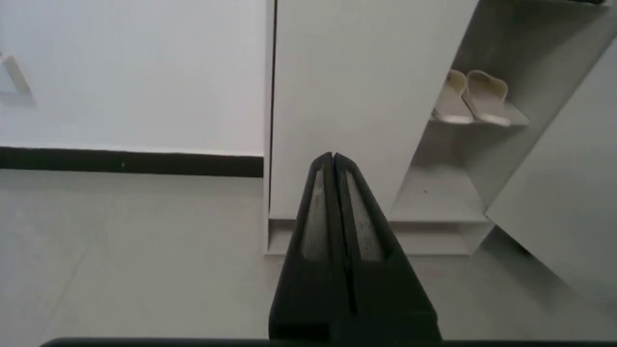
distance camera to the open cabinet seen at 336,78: 0.45 m
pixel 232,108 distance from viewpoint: 0.81 m
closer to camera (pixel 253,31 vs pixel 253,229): Pixel 253,31
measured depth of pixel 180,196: 0.87 m
